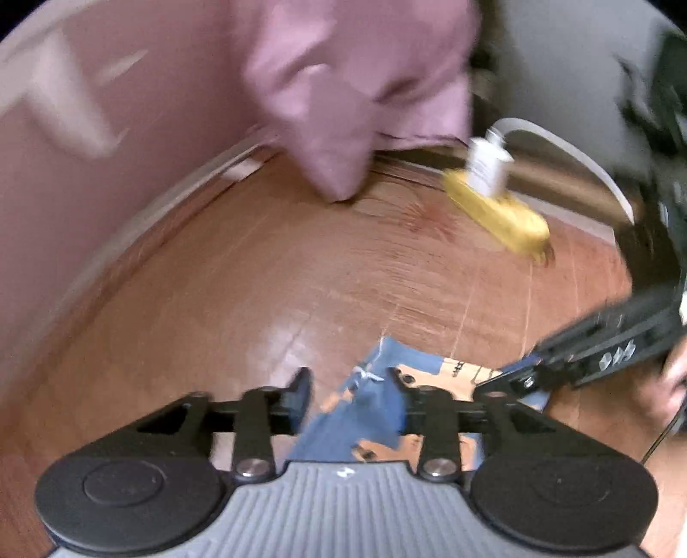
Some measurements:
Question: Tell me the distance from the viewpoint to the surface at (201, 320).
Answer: 10.4 inches.

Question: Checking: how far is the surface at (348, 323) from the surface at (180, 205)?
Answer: 11.6 inches.

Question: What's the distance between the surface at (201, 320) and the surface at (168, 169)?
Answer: 11.1 inches.

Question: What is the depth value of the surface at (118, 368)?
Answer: 8.9 inches.

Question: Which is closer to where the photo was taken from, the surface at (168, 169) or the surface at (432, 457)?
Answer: The surface at (432, 457).

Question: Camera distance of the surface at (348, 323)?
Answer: 10.4 inches.

